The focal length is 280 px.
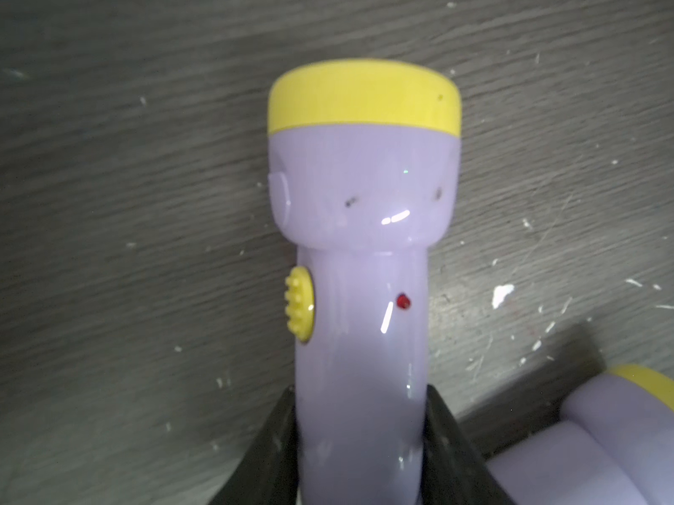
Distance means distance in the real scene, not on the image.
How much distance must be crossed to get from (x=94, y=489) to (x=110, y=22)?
0.130 m

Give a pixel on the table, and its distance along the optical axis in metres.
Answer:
[75, 218], 0.085 metres

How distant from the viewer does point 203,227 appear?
89 millimetres

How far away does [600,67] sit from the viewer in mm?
96

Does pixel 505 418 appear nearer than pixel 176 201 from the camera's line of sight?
No

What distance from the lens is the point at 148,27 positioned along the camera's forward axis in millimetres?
79

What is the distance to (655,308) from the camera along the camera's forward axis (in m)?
0.116

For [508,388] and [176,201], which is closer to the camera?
[176,201]

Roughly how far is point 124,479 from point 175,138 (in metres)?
0.103

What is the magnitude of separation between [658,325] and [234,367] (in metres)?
0.178

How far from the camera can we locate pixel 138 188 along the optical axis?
3.35 inches

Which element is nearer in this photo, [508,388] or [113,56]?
[113,56]

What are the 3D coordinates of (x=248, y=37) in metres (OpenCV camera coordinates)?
(-0.025, -0.059, 0.082)

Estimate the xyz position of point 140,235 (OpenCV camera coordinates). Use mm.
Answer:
(-58, -5, 87)

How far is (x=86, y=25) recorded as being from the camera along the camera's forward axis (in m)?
0.078

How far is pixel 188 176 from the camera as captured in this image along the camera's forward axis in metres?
0.086

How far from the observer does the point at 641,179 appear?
10.5 cm

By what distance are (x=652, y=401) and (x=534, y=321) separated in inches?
1.44
